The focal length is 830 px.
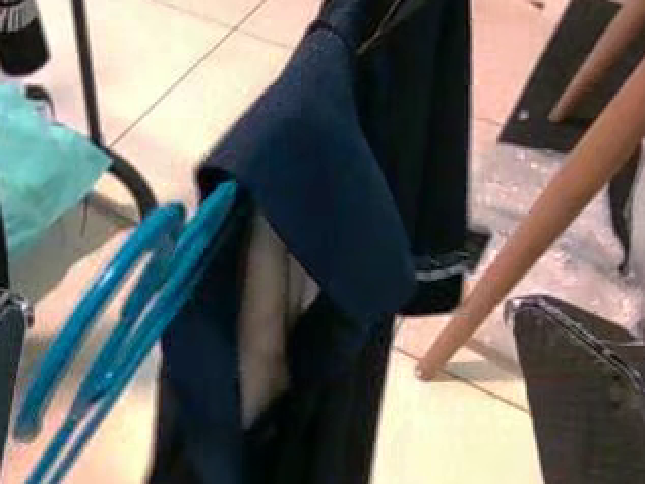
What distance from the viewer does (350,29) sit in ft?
0.94

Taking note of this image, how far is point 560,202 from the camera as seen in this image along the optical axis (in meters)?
0.89

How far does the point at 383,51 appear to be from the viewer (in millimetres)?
301

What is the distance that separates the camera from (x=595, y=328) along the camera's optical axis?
3.98 inches

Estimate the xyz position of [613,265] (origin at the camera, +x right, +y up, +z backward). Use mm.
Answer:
(410, -32, -1244)

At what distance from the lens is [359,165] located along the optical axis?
0.891 feet

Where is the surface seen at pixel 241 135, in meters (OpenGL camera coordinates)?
(-0.026, 0.034, -0.256)

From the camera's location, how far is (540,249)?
3.105ft

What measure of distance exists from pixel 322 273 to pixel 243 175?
48mm

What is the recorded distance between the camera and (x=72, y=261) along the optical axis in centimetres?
116.3

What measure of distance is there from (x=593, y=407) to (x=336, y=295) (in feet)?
0.63

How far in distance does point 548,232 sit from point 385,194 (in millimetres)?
677

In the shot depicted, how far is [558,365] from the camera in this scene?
0.10 meters

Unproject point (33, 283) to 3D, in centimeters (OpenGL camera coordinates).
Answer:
(-40.8, -5.9, -112.2)

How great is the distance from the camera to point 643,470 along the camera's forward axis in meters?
0.09
